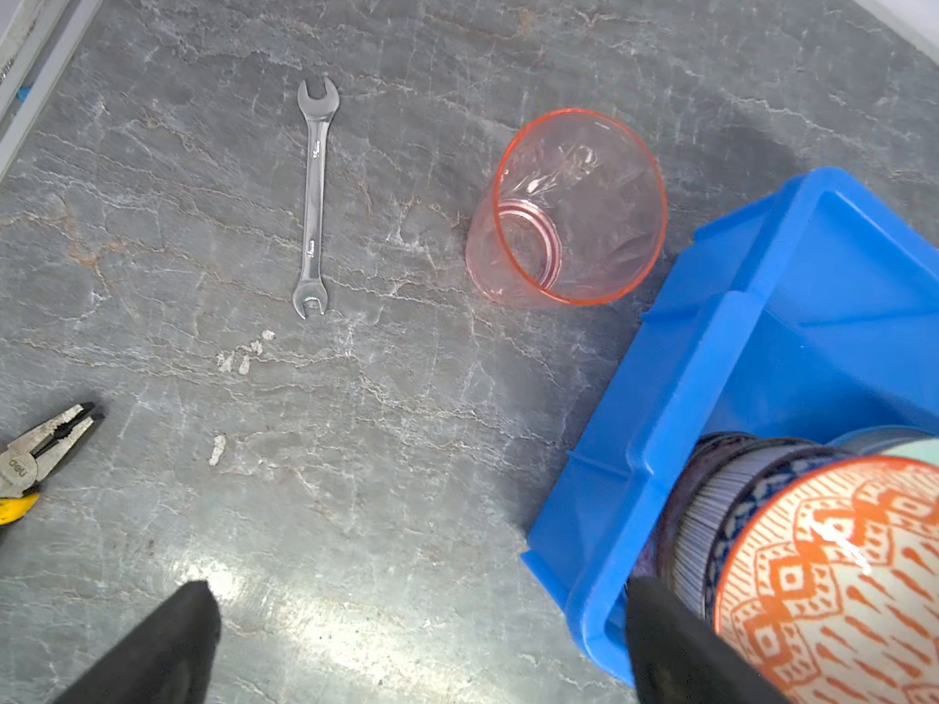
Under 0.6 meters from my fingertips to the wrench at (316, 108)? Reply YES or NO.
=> YES
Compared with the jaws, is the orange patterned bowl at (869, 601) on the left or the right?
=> right
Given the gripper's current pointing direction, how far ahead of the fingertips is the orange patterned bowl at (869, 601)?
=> 7.5 centimeters
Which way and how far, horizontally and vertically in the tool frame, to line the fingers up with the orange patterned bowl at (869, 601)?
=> 21.5 centimeters right, 10.4 centimeters down
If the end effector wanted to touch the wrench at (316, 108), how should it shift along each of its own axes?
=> 5.4 centimeters left, 8.8 centimeters up, 24.7 centimeters forward
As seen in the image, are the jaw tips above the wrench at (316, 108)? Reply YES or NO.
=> NO
